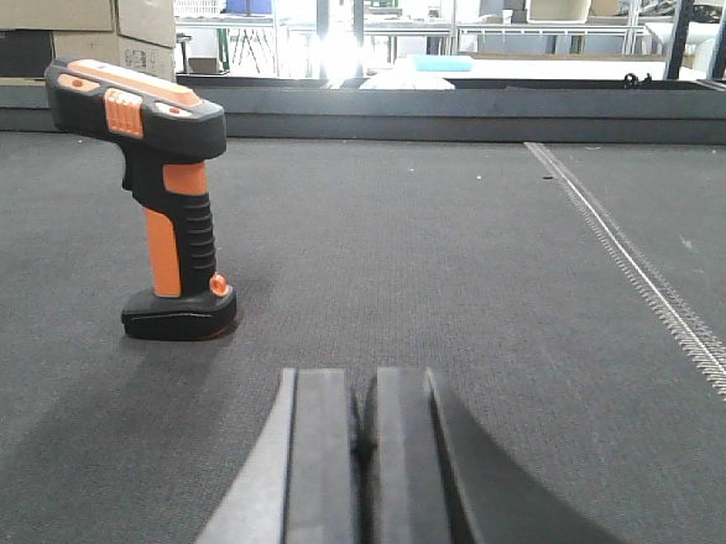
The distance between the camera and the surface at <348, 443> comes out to 0.091 m.
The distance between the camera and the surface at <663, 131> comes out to 0.970 m.
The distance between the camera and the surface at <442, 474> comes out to 0.086 m.
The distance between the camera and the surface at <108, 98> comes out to 0.354 m.
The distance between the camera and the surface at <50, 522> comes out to 0.285 m.
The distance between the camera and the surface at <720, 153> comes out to 0.913 m.
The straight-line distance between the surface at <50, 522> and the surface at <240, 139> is 0.793 m.
